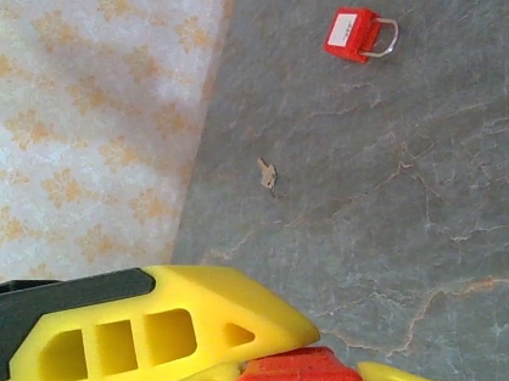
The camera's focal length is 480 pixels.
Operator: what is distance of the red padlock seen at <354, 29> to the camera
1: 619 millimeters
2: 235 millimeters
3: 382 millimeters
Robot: 3
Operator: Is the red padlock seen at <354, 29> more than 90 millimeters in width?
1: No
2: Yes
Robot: 1
